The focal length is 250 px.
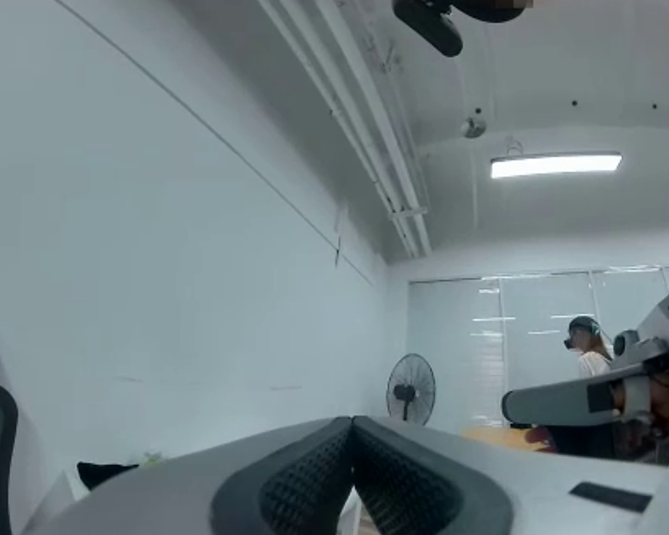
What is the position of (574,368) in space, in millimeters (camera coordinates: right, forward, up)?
(2490, 1765, -980)

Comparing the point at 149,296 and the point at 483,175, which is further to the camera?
the point at 483,175

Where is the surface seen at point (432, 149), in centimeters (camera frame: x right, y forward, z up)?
(106.5, 253.2, 133.1)

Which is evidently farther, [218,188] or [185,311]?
[218,188]

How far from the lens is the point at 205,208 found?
3.238 feet

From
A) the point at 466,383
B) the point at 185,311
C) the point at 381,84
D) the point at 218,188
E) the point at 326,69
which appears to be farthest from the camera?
the point at 466,383

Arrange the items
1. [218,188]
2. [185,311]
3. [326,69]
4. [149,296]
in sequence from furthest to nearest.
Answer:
[326,69], [218,188], [185,311], [149,296]

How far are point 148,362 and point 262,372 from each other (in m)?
0.573

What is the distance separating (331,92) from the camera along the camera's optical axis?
1360mm

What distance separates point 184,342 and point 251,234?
603mm

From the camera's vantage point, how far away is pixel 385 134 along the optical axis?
1580 mm

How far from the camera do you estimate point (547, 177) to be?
2508 millimetres

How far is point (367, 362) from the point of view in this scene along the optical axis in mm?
2282

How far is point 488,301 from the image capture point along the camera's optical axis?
8.057 ft

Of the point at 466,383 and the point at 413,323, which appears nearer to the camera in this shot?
the point at 466,383

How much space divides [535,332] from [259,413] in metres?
2.725

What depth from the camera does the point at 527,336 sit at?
6.979ft

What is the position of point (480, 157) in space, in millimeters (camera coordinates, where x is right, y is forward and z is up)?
(1600, 2437, 1269)

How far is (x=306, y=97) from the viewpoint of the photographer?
183.5 cm

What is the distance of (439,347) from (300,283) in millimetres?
1852

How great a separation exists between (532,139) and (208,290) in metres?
3.133

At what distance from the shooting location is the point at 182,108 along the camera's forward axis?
0.894 m

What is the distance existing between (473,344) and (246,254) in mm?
2427
